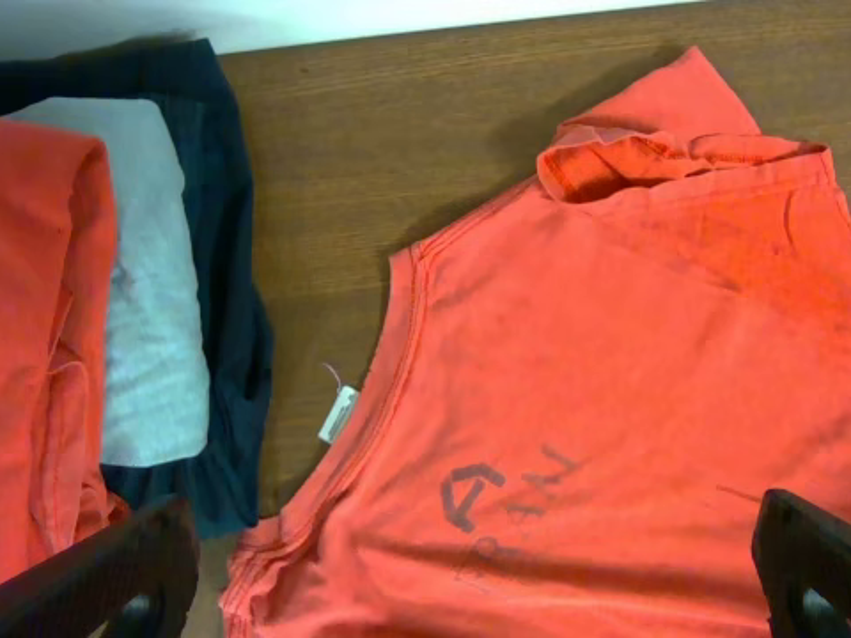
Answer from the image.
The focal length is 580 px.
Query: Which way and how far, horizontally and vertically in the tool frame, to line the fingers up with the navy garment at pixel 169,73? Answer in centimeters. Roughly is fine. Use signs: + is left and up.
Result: [+17, +6]
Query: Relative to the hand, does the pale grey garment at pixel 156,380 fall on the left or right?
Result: left
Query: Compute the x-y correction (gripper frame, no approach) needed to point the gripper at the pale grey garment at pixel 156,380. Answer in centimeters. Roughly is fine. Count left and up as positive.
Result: [+14, -6]
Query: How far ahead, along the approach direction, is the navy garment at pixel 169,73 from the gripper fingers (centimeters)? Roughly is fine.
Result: 26
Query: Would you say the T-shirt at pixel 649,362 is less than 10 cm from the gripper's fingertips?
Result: nope
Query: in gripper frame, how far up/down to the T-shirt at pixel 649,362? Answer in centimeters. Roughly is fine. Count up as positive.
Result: -10
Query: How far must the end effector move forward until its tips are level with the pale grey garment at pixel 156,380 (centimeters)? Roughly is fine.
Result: 15
